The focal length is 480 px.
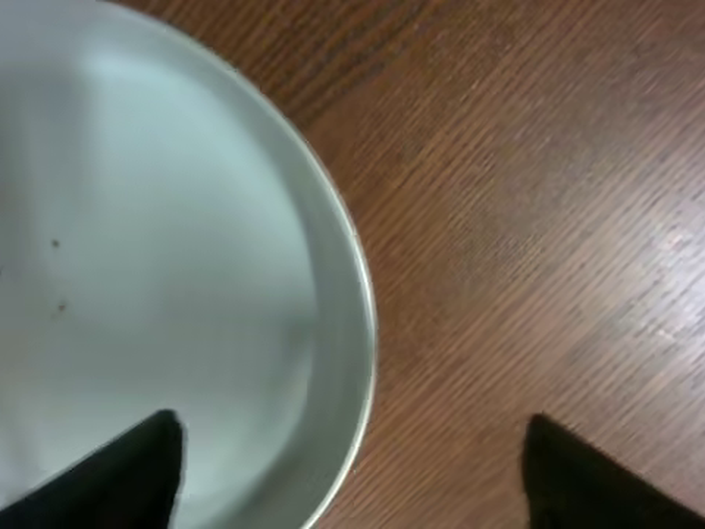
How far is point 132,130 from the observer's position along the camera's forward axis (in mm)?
150

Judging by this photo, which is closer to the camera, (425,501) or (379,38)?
(379,38)

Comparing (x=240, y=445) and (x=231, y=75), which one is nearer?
(x=231, y=75)

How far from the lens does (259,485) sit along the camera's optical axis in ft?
0.542

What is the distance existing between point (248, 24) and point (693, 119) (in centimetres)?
13.7

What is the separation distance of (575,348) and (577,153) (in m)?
0.061

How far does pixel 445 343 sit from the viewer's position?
0.155m

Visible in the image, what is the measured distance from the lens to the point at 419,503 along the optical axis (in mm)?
163

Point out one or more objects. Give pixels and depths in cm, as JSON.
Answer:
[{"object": "plate", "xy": [90, 250], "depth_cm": 15.8}]

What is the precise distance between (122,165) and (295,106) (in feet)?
0.194

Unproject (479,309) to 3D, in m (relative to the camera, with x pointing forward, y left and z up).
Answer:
(0.152, -0.041, -0.014)

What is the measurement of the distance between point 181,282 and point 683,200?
160mm

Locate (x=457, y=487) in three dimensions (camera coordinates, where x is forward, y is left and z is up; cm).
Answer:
(16.2, -3.6, -7.6)

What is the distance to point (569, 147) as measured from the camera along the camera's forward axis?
14.4 cm

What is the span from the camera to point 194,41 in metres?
0.144

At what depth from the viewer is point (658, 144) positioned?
0.142 m

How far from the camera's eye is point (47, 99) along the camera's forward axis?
6.00 inches
